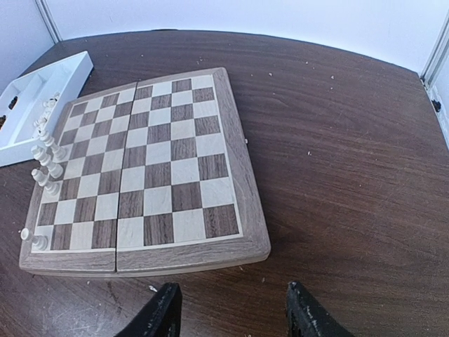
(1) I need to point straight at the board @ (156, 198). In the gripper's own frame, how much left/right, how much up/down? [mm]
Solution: It's 73 mm left and 35 mm down in the gripper's frame.
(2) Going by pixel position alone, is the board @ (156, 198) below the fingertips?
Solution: No.
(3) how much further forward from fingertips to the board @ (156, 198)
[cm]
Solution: That'd be 13.6 cm.
